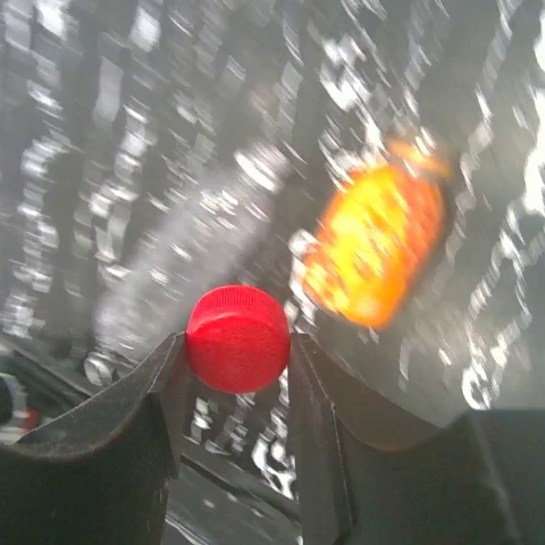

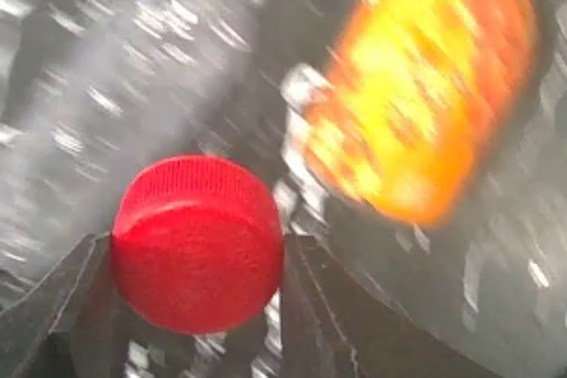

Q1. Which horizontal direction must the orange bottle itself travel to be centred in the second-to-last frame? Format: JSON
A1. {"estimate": "left"}

